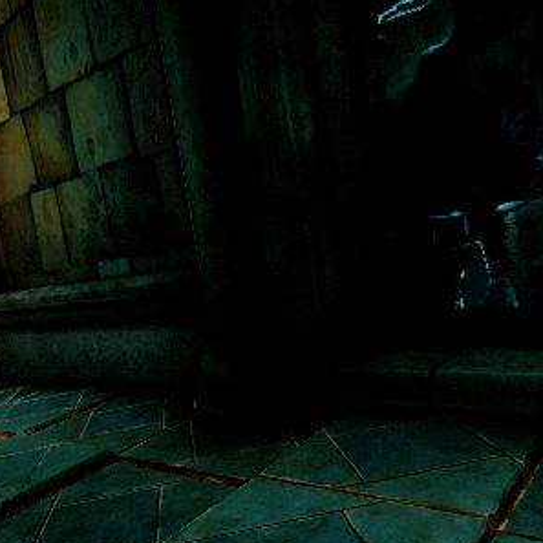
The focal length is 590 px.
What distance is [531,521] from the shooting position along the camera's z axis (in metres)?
2.00

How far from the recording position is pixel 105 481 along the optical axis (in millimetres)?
2669

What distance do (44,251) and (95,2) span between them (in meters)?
2.21

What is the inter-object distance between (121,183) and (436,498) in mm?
3442

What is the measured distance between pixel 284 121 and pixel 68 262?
2830 millimetres

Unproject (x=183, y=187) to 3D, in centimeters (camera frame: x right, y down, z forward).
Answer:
(-54, -49, 346)

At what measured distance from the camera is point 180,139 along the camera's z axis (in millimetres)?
3149

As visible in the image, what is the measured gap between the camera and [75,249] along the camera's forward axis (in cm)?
509

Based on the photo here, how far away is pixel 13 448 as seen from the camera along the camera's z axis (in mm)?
3103

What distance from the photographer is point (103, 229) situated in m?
4.84

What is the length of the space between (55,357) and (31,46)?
273 cm

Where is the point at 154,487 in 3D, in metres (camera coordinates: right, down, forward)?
(-0.54, 0.99, 2.55)

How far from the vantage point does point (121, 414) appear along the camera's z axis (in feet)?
12.0

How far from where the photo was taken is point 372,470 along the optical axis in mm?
2349

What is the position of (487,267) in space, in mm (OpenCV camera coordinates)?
(10132, -26, 31234)

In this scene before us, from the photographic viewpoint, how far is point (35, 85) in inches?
198
